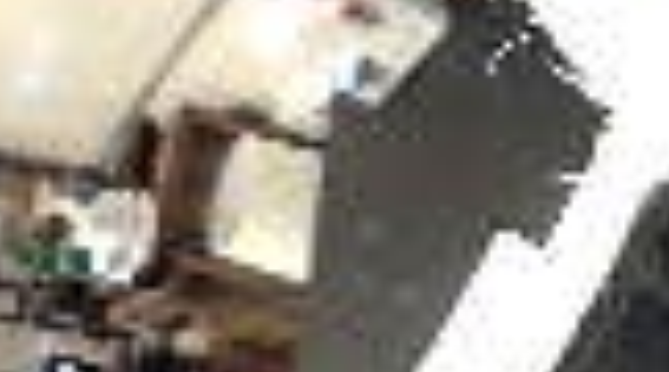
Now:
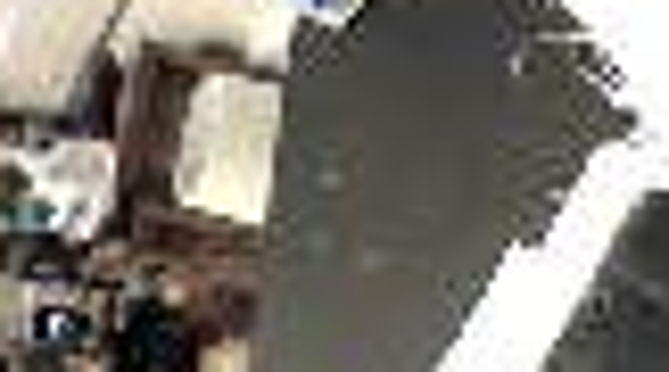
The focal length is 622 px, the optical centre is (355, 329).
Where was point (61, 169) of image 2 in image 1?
[104, 218]
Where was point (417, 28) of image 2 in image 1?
[445, 101]
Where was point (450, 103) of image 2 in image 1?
[473, 168]
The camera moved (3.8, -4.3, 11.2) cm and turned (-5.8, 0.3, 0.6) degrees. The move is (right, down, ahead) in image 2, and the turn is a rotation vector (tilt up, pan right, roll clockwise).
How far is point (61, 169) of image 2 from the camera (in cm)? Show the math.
Same point in image 1: (104, 218)
Lens distortion: too large to triangulate
Estimated depth ≈ 124.0 cm
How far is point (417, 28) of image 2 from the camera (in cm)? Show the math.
Same point in image 1: (445, 101)
Lens distortion: too large to triangulate
Estimated depth ≈ 53.5 cm
